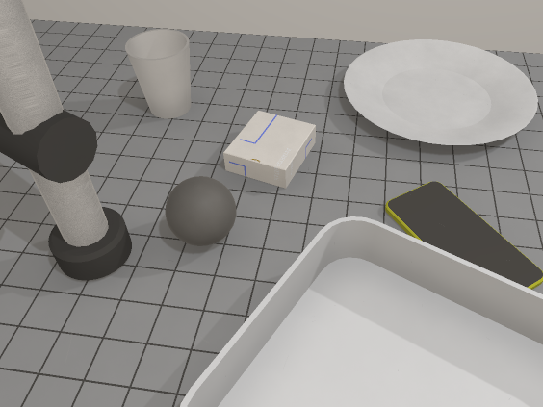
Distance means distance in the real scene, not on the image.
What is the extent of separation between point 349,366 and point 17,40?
0.33m

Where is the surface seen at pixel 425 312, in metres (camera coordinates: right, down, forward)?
(0.133, 0.095, 0.440)

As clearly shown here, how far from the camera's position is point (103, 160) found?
0.60 meters

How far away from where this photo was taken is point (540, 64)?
2.362 feet

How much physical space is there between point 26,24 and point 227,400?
0.30m

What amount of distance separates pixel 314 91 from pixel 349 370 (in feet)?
1.32

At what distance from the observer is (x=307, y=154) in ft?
1.96

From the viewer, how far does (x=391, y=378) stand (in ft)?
1.31

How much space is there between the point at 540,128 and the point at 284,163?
0.33 metres

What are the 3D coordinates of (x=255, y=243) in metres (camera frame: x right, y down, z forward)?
(-0.015, 0.040, 0.506)

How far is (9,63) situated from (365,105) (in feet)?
1.36

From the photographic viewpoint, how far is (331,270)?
475 millimetres

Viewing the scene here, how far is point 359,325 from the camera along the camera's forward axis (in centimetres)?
43.3

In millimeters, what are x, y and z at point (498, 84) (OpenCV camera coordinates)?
(301, -158, 671)

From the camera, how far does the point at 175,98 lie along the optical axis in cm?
63.6

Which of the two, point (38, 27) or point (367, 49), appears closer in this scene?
point (367, 49)

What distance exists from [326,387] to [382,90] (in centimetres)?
42.0

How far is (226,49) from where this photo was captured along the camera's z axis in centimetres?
77.6

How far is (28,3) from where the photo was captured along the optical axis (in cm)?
125.3
